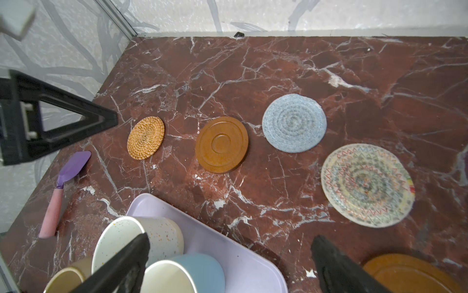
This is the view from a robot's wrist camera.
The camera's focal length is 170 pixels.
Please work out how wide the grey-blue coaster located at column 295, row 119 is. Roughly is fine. 11cm
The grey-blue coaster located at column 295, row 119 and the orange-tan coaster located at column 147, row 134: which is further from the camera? the orange-tan coaster
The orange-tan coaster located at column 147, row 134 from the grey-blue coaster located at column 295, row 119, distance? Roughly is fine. 33cm
